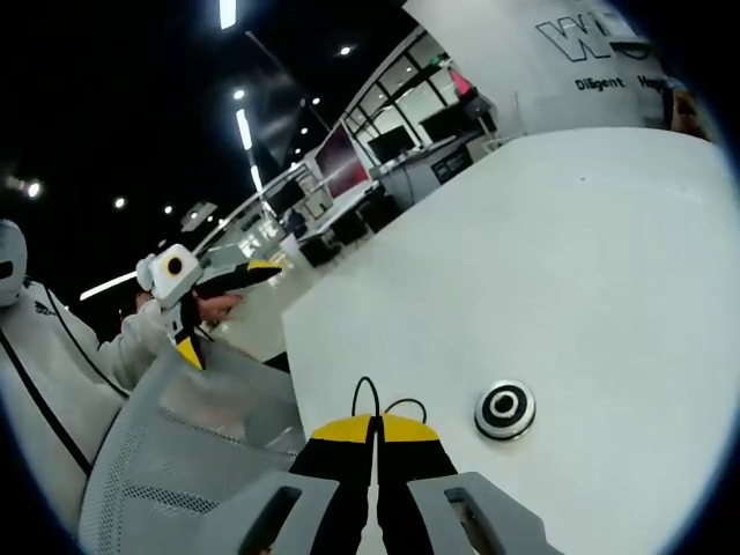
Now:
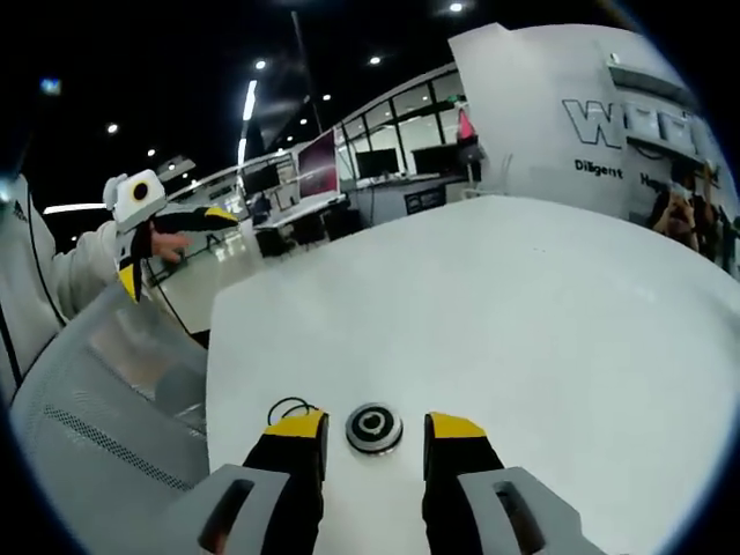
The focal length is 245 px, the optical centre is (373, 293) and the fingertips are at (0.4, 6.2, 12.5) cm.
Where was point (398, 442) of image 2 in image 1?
[533, 422]
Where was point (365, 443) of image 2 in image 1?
[500, 429]
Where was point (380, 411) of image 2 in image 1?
[510, 389]
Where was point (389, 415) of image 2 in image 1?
[520, 393]
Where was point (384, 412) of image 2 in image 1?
[514, 390]
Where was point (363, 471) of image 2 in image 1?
[500, 461]
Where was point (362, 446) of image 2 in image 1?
[496, 434]
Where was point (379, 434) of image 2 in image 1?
[514, 416]
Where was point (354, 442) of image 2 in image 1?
[486, 430]
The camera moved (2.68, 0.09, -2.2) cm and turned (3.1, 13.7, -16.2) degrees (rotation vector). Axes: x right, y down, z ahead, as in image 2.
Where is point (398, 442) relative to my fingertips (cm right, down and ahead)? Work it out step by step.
Same point in image 1: (533, 422)
Lens distortion: too large to triangulate
Estimated depth ≈ 15.9 cm
Right of the camera ≈ 1.9 cm
Down from the camera ≈ 11.2 cm
Offset = (right, down, depth) - fingertips = (1.9, 11.2, 15.9) - (0.4, 6.2, 12.5) = (1.5, 5.0, 3.4) cm
Between the fingers? no
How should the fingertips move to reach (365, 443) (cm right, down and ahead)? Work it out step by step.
Same point in image 1: (500, 429)
Lens distortion: too large to triangulate
Estimated depth ≈ 14.9 cm
Right of the camera ≈ -0.5 cm
Down from the camera ≈ 10.5 cm
Offset = (right, down, depth) - fingertips = (-0.5, 10.5, 14.9) - (0.4, 6.2, 12.5) = (-0.9, 4.3, 2.4) cm
Between the fingers? no
